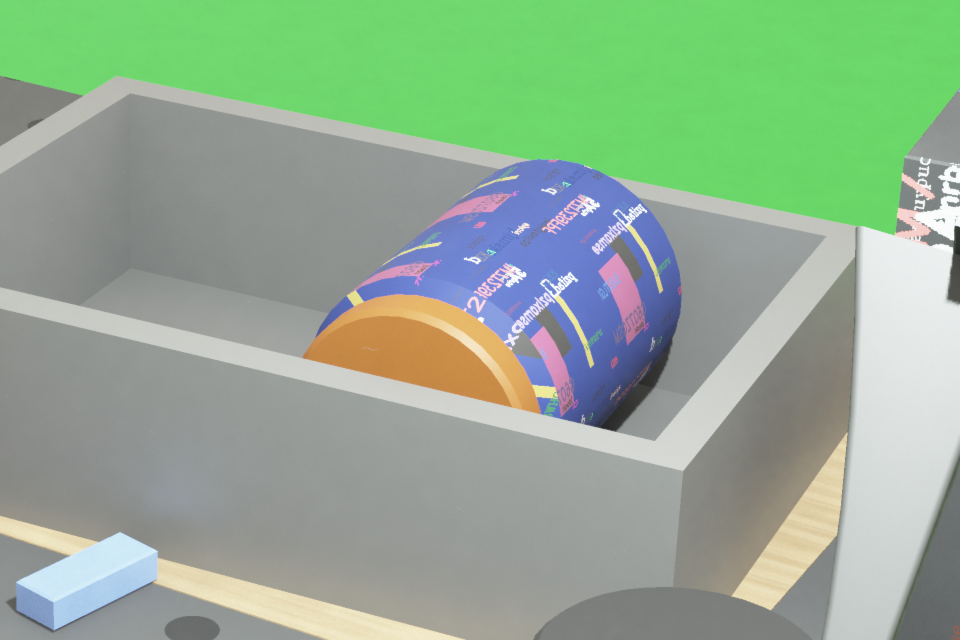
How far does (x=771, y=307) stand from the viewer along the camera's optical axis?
937 mm

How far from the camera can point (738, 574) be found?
0.92m

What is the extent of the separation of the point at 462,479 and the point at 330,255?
231 millimetres

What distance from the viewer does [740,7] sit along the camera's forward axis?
417.6 cm

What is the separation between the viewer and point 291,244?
1.08m

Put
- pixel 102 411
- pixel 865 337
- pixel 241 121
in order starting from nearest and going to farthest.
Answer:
pixel 865 337 → pixel 102 411 → pixel 241 121

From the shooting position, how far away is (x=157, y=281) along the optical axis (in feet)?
3.63

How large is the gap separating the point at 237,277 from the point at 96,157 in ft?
0.23

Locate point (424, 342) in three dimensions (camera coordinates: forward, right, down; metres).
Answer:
(0.890, -0.017, 0.007)

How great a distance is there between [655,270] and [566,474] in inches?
5.91

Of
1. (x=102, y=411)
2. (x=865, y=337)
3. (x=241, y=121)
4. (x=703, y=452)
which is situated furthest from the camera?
(x=241, y=121)

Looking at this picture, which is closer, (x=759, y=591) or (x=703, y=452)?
(x=703, y=452)

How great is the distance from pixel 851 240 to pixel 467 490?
198 mm

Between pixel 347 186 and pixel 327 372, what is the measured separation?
0.640 feet

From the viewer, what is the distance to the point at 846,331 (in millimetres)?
990

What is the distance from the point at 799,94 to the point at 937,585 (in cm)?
302.6

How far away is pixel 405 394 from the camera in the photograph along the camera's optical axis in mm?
867

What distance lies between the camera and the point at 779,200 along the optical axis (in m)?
3.52

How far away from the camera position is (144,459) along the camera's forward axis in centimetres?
90.8

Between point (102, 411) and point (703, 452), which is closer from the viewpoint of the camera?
point (703, 452)

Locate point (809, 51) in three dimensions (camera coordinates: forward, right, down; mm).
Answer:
(4018, 458, -374)

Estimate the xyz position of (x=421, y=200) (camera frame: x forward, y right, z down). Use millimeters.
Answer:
(1052, -21, -44)
